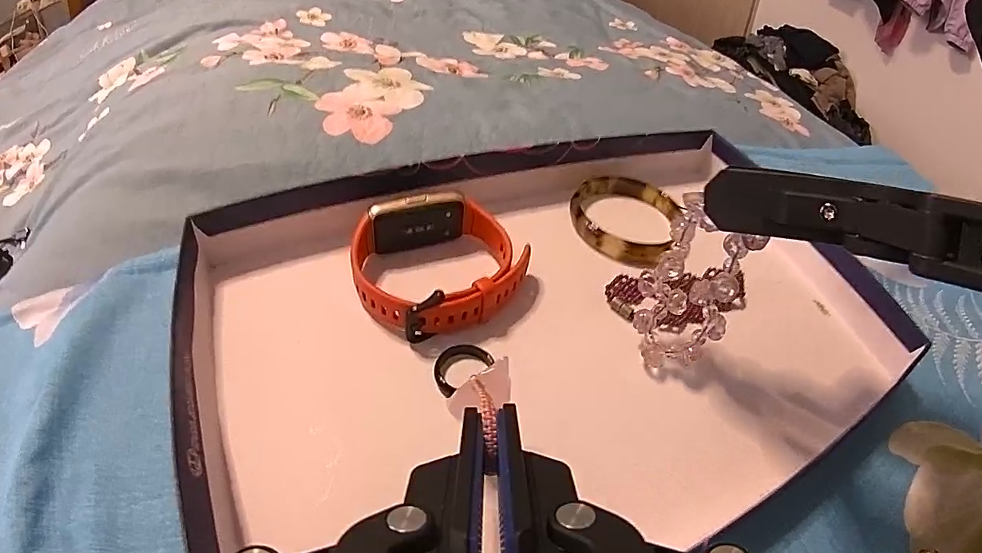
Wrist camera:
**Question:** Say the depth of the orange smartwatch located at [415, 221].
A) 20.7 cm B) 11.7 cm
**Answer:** A

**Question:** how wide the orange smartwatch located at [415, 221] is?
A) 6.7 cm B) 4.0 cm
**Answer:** A

